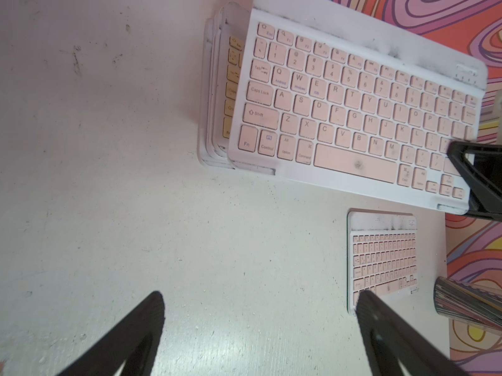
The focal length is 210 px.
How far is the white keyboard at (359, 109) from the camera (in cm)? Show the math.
Physical size ≈ 14.5 cm
Opposite edges: (343, 190), (377, 20)
Size in the image = √((377 - 343)² + (190 - 20)²) = 173 px
Depth = focal length · physical size / size in the image = 210 · 14.5 / 173 = 17.6 cm
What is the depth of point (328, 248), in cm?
30.6
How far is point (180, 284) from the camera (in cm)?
19.2
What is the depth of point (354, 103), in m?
0.185
